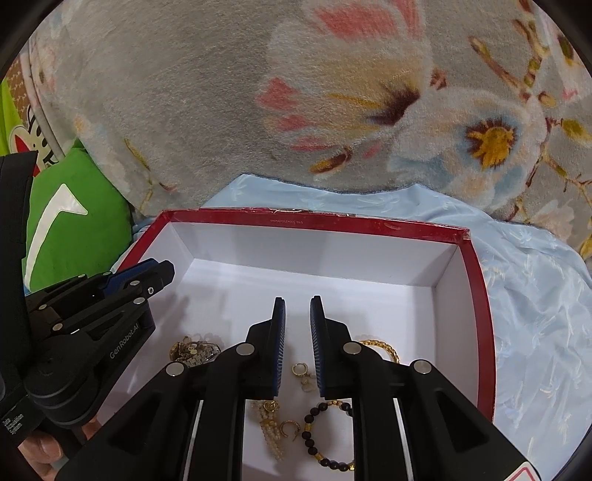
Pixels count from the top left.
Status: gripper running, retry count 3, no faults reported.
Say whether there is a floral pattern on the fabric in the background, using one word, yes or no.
Yes
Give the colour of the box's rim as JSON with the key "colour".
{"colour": "red"}
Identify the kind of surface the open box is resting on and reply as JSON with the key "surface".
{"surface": "light blue fabric"}
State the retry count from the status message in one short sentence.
The retry count is 3.
In this picture, how far from the camera is the spot seen at <272, 426> (centimeters)?
14.9 cm
